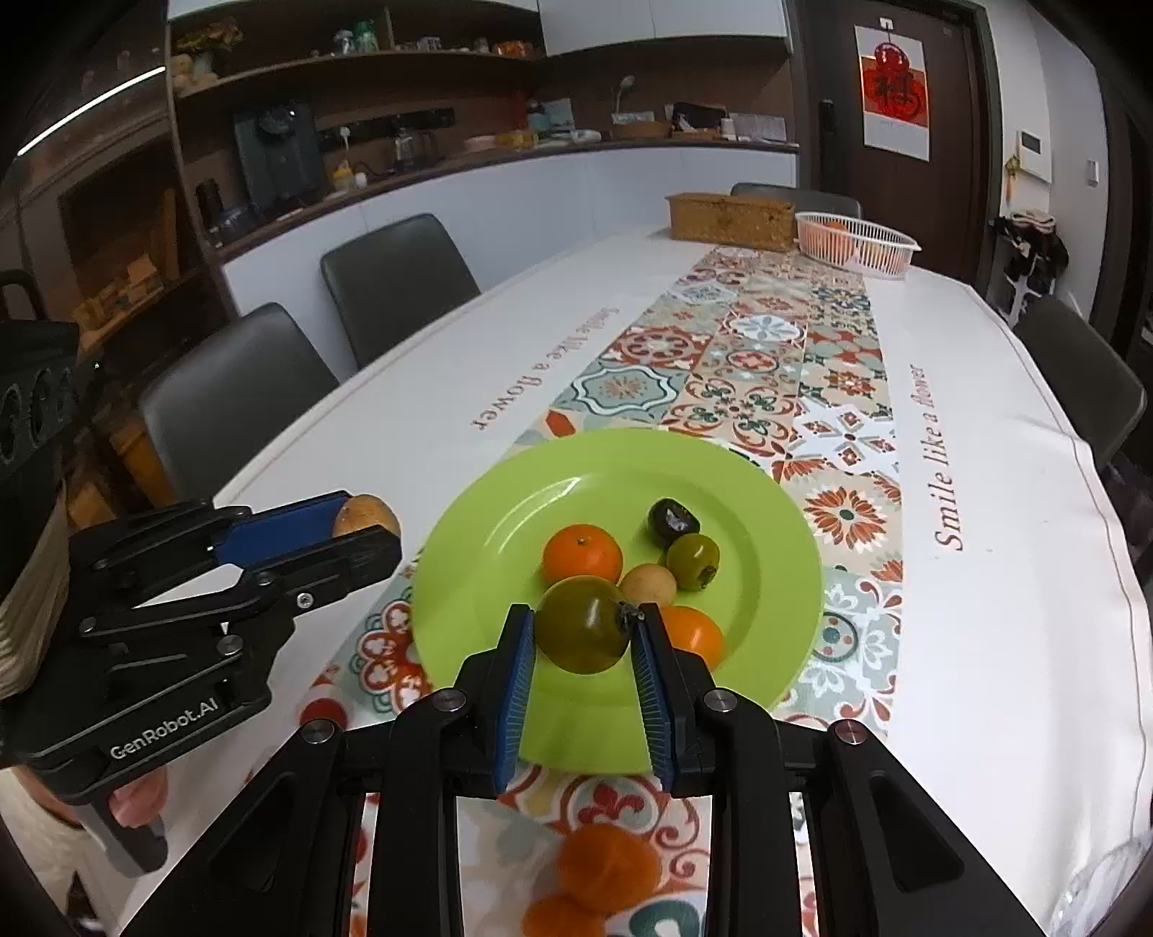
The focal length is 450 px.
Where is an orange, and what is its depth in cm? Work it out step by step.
Position in the image: (582, 548)
Edges: (542, 555), (621, 553)
Span in the image = √((621 − 542)² + (555 − 553)²) = 79 px
Physical span ≈ 3.9 cm
Depth = focal length × physical span ÷ span in the image = 450 × 3.9 ÷ 79 = 22.2 cm
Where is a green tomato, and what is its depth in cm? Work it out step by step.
Position in the image: (694, 554)
Edges: (675, 578), (713, 540)
Span in the image = √((713 − 675)² + (578 − 540)²) = 54 px
Physical span ≈ 2.7 cm
Depth = focal length × physical span ÷ span in the image = 450 × 2.7 ÷ 54 = 22.5 cm
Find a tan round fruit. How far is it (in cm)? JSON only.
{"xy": [362, 512], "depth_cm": 14.6}
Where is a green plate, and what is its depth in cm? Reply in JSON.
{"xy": [606, 476], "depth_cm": 28.9}
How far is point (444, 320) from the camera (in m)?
0.59
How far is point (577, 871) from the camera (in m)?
0.12
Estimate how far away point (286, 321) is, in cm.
67.1
